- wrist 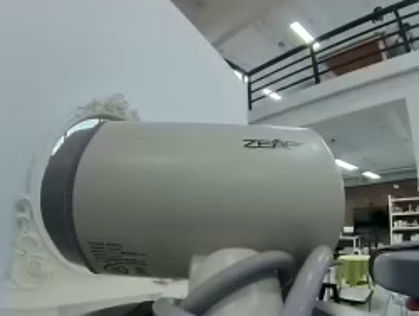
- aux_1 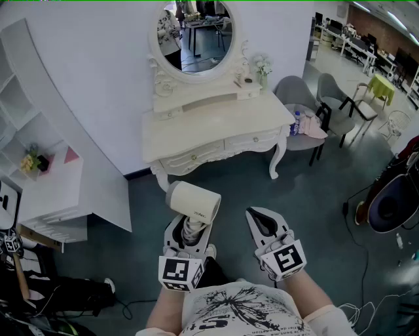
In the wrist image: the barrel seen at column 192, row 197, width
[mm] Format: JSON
{"value_mm": 61}

